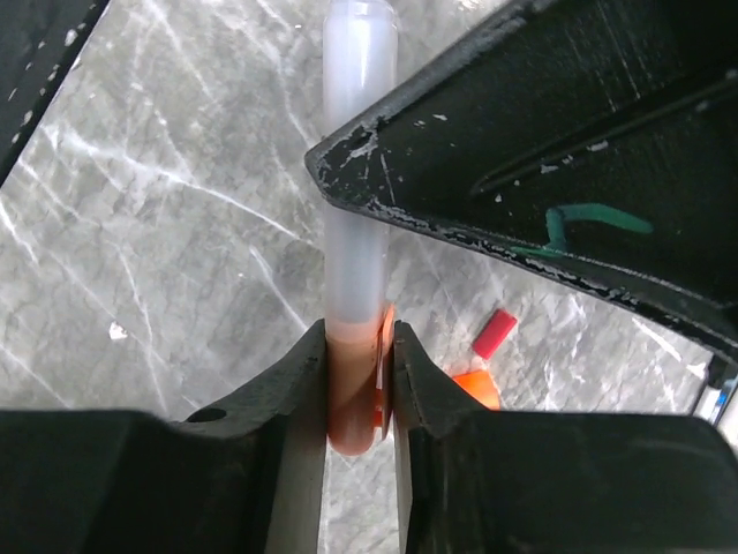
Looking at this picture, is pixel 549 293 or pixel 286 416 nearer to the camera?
pixel 286 416

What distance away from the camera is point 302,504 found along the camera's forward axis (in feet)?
0.308

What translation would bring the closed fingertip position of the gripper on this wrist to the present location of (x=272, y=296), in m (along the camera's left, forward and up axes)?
(0.050, 0.092, 0.007)

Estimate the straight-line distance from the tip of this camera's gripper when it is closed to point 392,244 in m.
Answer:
0.103

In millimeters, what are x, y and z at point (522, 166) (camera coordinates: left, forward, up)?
(-25, 79, 19)

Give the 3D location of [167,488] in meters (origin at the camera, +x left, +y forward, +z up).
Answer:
(0.020, 0.044, -0.021)

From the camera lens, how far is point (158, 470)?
0.042m

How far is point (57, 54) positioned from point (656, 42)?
0.715 feet

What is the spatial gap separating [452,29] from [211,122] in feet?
0.400

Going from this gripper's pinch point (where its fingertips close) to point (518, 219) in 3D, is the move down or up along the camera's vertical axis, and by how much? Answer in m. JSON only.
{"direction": "up", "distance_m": 0.028}

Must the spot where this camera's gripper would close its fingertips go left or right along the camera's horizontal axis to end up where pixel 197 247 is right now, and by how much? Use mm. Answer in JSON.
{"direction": "left", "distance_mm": 84}

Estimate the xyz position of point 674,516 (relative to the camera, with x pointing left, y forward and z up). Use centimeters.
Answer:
(-1.9, 2.9, -1.6)

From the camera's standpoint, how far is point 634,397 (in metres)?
0.325

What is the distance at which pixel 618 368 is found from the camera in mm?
312

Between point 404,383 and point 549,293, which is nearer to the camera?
point 404,383

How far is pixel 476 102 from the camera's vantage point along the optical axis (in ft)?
0.254

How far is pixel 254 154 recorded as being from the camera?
0.707 ft

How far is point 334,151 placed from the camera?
9.2 centimetres

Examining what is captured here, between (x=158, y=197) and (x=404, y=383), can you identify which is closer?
(x=404, y=383)

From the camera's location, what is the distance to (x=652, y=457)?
3.2 centimetres

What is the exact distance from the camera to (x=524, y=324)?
11.11 inches

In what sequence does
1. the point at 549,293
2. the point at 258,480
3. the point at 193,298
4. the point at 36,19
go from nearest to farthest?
the point at 258,480 < the point at 36,19 < the point at 193,298 < the point at 549,293

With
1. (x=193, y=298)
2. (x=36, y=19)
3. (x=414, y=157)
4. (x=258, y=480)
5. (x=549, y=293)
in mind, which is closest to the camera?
(x=258, y=480)

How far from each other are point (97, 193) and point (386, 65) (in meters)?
0.172

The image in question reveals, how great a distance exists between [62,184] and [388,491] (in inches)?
10.26

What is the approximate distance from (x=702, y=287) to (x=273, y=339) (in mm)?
211

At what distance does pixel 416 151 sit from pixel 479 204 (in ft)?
0.050
